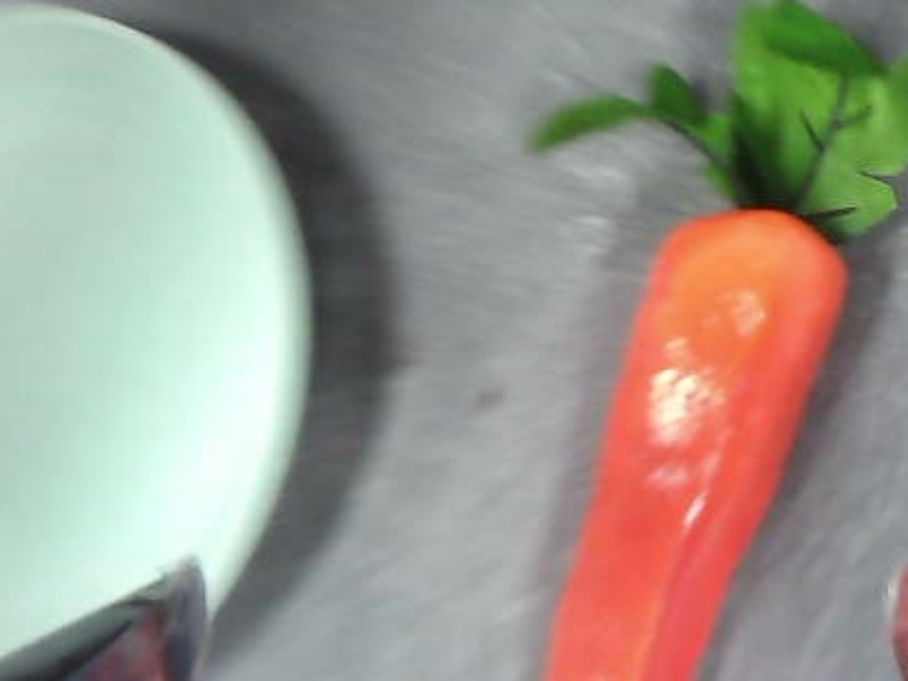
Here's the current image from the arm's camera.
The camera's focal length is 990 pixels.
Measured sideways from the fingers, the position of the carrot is 1.4 inches to the right.
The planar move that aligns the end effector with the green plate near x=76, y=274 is 4.9 inches to the left and 0.4 inches up.
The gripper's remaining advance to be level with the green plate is 5.5 inches.
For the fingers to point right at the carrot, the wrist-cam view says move up.
